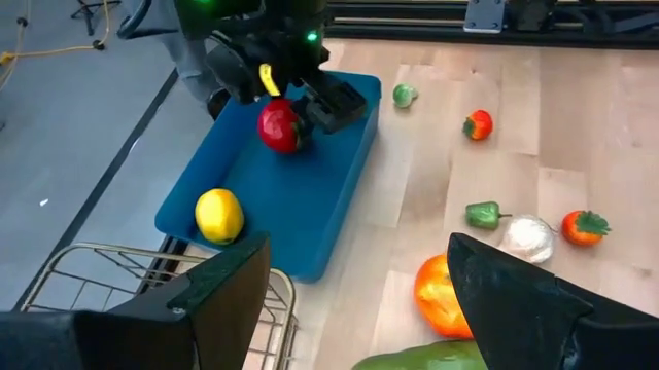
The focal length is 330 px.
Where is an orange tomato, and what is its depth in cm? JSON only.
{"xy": [436, 298], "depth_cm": 27.9}
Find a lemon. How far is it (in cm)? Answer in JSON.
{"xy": [218, 211], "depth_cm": 36.7}
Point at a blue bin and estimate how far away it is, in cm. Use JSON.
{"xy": [293, 189], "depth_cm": 41.9}
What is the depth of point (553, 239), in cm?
30.3
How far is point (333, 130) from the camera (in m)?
0.314
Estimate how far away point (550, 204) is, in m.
0.352
